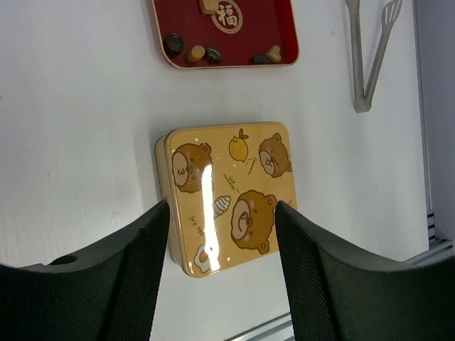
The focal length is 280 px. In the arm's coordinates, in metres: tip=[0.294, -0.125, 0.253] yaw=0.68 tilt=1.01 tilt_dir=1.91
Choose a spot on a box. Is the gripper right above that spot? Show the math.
Box: at (226, 174)
Spot straight below the gripper: (137, 195)
Gap right in the picture ≈ 0.097 m
Gap up in the picture ≈ 0.026 m
Picture right, in the arm's axes = (cos(yaw), sin(yaw)) = (cos(0.68), sin(0.68)) = (0.778, 0.629)
Picture up, in the arm's axes = (-sin(yaw), cos(yaw)) = (-0.629, 0.778)
Move = gap right * picture right + gap up * picture up = 0.097 * (0.778, 0.629) + 0.026 * (-0.629, 0.778) = (0.059, 0.081) m
Goal = tip + move = (0.294, -0.125) + (0.059, 0.081) = (0.353, -0.044) m
Length of the move = sqrt(0.059^2 + 0.081^2) = 0.100 m
Lined up (within 0.02 m)? 0.100 >= 0.02, so no
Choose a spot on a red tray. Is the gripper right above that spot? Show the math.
Red tray: at (259, 24)
Spot straight below the gripper: (137, 195)
Gap right in the picture ≈ 0.185 m
Gap up in the picture ≈ 0.272 m
Picture right, in the arm's axes = (cos(yaw), sin(yaw)) = (cos(0.68), sin(0.68)) = (0.778, 0.629)
Picture up, in the arm's axes = (-sin(yaw), cos(yaw)) = (-0.629, 0.778)
Move = gap right * picture right + gap up * picture up = 0.185 * (0.778, 0.629) + 0.272 * (-0.629, 0.778) = (-0.027, 0.328) m
Goal = tip + move = (0.294, -0.125) + (-0.027, 0.328) = (0.267, 0.203) m
Length of the move = sqrt((-0.027)^2 + 0.328^2) = 0.329 m
Lined up (within 0.02 m)? 0.329 >= 0.02, so no
